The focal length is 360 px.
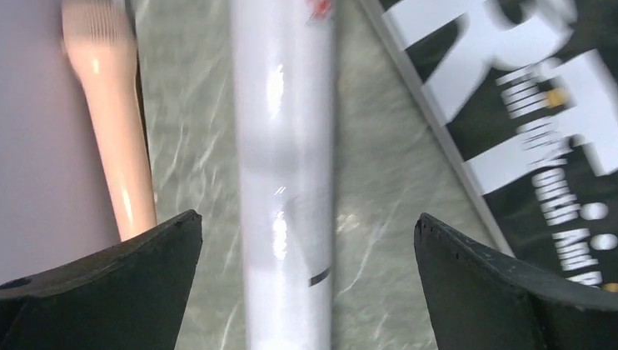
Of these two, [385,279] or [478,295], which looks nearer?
[478,295]

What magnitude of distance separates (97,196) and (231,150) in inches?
4.89

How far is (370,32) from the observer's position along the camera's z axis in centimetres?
25.3

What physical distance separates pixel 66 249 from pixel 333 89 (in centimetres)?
23.6

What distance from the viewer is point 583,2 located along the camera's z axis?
0.723ft

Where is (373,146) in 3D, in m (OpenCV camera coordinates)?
(0.049, -0.022, 0.270)

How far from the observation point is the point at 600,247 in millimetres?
248

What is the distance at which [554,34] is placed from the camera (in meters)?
0.226

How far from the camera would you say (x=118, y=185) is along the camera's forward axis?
29.1 cm

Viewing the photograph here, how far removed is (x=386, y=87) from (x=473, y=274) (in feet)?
0.635

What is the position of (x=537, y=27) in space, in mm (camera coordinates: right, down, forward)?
(149, -96, 226)

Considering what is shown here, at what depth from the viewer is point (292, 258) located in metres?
0.235

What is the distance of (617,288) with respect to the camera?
0.252 meters

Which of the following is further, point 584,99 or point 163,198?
point 163,198

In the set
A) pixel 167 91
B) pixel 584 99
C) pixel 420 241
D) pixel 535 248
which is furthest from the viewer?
pixel 167 91

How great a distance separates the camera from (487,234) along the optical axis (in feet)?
0.891

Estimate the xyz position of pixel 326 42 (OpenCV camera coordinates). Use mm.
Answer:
(11, -81, 219)

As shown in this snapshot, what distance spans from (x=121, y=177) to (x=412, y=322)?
265mm

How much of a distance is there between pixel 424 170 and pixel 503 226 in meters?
0.070

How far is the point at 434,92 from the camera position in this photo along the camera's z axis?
9.61 inches

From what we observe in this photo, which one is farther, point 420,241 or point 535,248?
point 535,248

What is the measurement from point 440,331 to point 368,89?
0.610 ft

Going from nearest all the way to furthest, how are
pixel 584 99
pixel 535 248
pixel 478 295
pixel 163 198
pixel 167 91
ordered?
pixel 478 295 < pixel 584 99 < pixel 535 248 < pixel 167 91 < pixel 163 198
